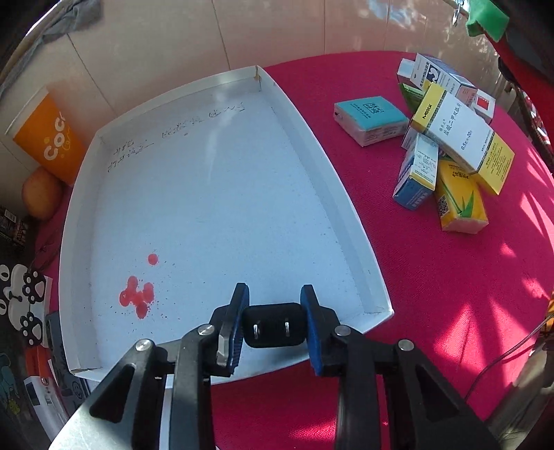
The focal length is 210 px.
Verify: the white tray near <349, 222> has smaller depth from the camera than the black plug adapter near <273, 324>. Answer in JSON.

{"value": false}

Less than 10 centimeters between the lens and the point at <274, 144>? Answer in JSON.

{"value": false}

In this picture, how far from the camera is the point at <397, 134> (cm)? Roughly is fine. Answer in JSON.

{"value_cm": 19}

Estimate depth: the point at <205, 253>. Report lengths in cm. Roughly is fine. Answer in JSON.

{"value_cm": 16}

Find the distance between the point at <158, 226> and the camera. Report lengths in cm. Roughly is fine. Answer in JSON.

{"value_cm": 17}

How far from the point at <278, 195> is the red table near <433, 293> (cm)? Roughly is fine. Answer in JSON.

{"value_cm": 16}

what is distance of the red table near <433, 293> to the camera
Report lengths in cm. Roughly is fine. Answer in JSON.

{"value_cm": 13}

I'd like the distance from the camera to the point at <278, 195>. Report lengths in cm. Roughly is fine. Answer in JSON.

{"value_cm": 18}

